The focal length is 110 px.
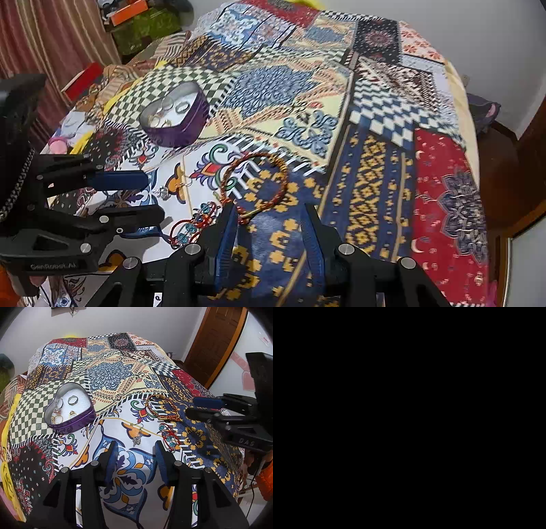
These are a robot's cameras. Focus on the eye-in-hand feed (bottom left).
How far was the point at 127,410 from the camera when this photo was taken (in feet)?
0.526

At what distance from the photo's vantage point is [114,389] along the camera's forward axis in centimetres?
21.7

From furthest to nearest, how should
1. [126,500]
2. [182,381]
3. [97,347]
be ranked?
1. [97,347]
2. [182,381]
3. [126,500]

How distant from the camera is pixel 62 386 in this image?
0.565 ft

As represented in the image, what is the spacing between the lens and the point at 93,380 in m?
0.225

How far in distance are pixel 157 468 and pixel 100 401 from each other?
0.532 ft

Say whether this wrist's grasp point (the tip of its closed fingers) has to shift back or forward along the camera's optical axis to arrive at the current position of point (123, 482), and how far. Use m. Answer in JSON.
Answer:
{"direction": "back", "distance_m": 0.031}

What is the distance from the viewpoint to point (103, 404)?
0.648 feet

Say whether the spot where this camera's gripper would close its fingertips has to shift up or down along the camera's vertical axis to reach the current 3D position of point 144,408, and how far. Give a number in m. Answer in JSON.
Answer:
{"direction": "up", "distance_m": 0.049}

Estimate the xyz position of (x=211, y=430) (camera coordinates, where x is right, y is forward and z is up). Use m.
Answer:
(0.132, 0.151, -0.024)

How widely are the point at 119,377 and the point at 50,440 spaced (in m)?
0.208

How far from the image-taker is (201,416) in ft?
0.408

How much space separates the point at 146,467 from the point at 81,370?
1.093 feet

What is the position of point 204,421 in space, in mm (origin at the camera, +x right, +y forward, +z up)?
(91, 120, -6)

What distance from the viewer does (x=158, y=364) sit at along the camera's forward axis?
325 millimetres

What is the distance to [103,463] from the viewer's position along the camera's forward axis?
0.258 feet

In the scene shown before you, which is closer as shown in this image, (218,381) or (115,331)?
(218,381)

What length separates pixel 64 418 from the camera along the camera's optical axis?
0.494ft

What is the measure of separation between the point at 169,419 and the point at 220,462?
10.8cm

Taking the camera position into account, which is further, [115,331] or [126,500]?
[115,331]

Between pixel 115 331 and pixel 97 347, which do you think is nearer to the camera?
pixel 97 347

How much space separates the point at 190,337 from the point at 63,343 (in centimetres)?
208.7

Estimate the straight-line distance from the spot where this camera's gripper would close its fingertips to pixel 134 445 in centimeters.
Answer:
0.4

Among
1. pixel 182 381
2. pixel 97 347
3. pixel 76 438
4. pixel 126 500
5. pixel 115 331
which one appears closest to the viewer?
pixel 126 500

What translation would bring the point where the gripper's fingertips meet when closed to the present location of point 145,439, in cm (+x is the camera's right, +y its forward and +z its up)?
(1.2, 0.8, 0.5)

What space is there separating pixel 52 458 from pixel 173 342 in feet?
6.769

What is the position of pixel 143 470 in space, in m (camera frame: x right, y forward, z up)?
(0.008, 0.111, -0.062)
